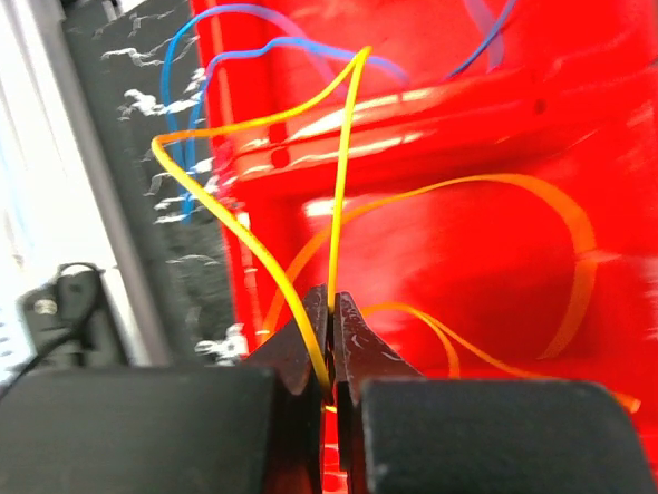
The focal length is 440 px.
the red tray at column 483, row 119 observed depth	6.2 inches
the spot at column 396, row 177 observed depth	8.2 inches
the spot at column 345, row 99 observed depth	9.0 inches
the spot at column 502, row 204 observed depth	8.0 inches
